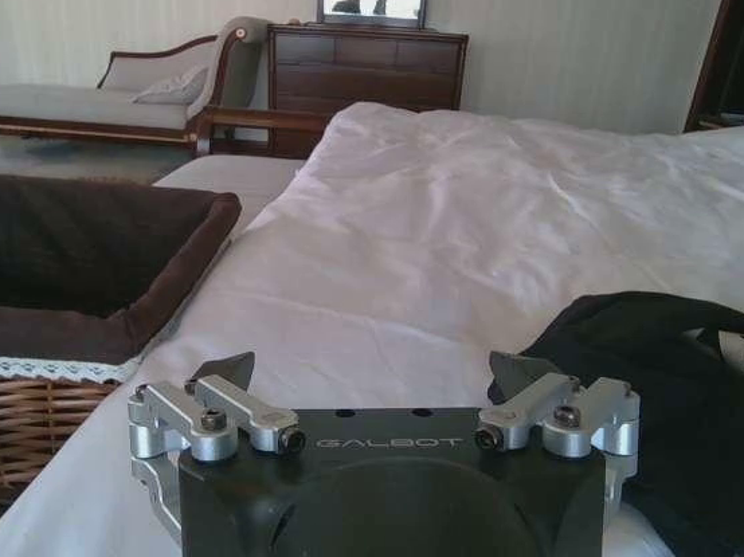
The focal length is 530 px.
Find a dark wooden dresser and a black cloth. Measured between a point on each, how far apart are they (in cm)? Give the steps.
Dark wooden dresser: at (325, 67), depth ≈ 300.4 cm
Black cloth: at (701, 486), depth ≈ 28.7 cm
Offset across the image ≈ 116.7 cm
Depth offset = 300.4 - 28.7 = 271.7 cm
Straight-line distance = sqrt(offset across the image^2 + depth offset^2) = sqrt(116.7^2 + 271.7^2) = 295.7 cm
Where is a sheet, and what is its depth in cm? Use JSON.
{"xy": [430, 238], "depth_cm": 63.7}
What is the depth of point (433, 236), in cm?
64.4
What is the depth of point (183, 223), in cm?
61.4
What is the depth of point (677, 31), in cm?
319.5
